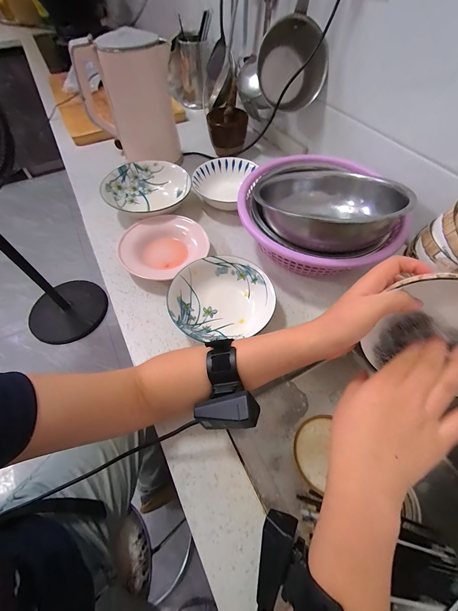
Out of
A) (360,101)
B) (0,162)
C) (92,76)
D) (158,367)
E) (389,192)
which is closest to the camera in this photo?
(158,367)

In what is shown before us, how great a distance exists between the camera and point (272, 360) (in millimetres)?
280

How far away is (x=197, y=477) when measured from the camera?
12.61 inches

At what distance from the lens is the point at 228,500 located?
1.012 feet

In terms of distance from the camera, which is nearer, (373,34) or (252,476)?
(252,476)

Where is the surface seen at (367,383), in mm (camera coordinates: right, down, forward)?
(141, 80, 253)

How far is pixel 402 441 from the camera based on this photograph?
215 millimetres

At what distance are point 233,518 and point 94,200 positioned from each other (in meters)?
0.683

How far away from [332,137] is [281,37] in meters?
0.223

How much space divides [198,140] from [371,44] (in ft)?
1.602

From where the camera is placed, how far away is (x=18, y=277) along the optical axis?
4.704 ft

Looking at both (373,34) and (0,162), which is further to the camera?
(0,162)

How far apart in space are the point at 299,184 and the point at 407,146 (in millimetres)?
251

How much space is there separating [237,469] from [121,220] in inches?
20.78

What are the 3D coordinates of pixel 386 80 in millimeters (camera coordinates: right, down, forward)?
(301, -431, 479)

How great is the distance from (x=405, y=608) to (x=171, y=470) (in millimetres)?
430

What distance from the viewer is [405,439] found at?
216mm

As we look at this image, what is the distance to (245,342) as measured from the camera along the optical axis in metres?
0.299

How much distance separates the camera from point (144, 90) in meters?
0.645

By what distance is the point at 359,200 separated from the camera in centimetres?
47.7

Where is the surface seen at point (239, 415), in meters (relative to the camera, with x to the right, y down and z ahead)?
(0.010, 0.113, 0.258)

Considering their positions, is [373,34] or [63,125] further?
[63,125]

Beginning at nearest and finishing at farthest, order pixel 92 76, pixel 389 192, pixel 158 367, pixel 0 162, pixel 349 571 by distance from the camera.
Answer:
pixel 349 571, pixel 158 367, pixel 389 192, pixel 0 162, pixel 92 76
